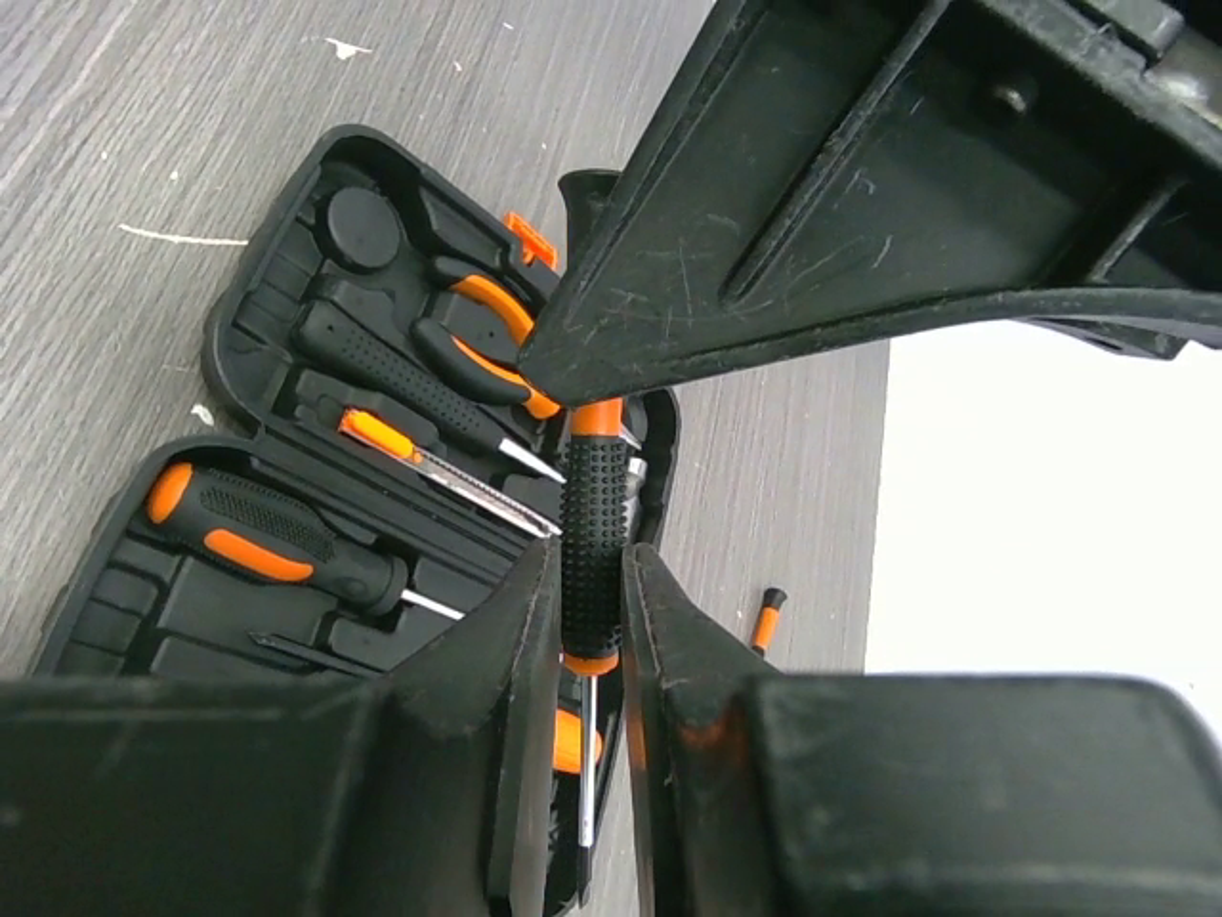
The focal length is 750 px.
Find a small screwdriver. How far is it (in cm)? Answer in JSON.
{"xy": [218, 514], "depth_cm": 25.1}
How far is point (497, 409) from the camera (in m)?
0.376
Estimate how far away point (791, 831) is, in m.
0.032
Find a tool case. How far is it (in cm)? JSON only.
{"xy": [350, 239], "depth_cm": 31.8}
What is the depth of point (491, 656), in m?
0.086
